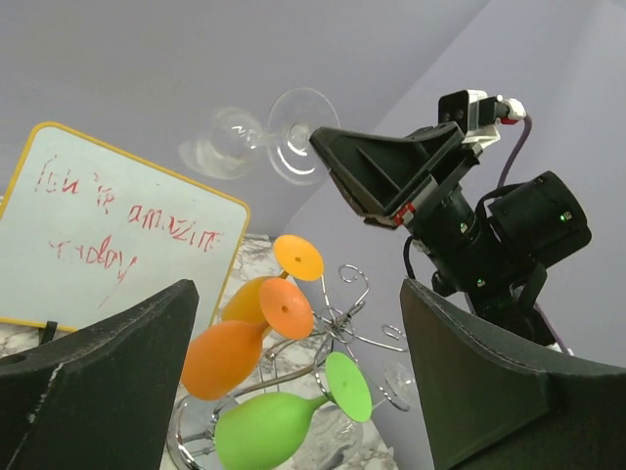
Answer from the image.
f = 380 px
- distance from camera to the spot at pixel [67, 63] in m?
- Measured from the camera, the spot at pixel [67, 63] is 0.559 m away.
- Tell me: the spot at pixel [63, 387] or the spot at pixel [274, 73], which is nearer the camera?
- Of the spot at pixel [63, 387] and the spot at pixel [274, 73], the lower depth value goes to the spot at pixel [63, 387].
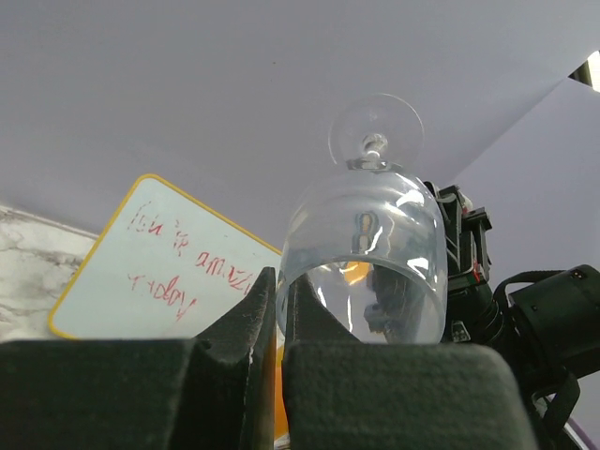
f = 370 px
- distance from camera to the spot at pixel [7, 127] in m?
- Measured from the camera, the spot at pixel [7, 127] is 0.570 m away.
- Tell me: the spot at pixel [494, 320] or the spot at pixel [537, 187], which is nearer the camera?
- Of the spot at pixel [494, 320] and the spot at pixel [537, 187], the lower depth value goes to the spot at pixel [494, 320].
